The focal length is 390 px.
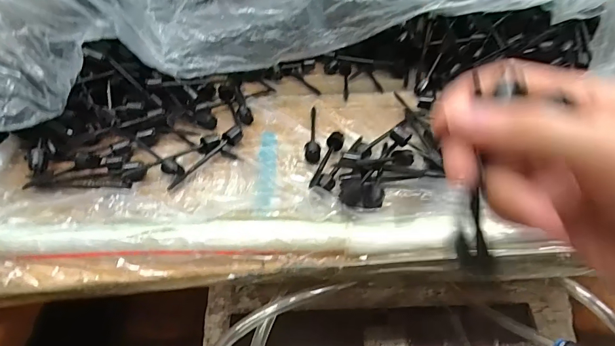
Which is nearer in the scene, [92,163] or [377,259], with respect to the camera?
[377,259]

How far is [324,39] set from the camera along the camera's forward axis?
389mm

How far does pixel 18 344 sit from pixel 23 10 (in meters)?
0.292

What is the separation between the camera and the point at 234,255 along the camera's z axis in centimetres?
25.7

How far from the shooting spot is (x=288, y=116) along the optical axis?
0.401 meters

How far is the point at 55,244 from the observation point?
26.4 centimetres

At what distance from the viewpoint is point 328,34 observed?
1.274 ft

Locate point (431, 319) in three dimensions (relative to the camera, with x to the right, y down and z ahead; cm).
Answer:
(10.1, 12.0, 31.8)

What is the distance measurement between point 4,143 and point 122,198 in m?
0.163

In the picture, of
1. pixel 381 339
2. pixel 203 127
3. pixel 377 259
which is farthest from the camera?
pixel 203 127

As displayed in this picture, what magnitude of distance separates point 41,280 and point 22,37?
0.173 meters

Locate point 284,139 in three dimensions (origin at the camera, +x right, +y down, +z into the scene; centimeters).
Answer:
(-2.2, -3.1, 36.7)

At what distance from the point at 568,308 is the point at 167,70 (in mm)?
414

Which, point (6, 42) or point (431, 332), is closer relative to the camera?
point (6, 42)

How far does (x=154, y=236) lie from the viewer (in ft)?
0.861

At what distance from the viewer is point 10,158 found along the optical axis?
0.350m

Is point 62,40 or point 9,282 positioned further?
point 62,40

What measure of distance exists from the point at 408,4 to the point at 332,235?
25.2cm

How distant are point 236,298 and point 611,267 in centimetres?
27.3

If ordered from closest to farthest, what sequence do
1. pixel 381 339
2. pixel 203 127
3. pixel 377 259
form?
pixel 377 259 < pixel 381 339 < pixel 203 127

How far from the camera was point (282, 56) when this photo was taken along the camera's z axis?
38.6 centimetres

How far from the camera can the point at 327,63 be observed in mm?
483

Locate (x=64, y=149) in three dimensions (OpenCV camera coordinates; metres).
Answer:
(-0.221, -0.022, 0.353)
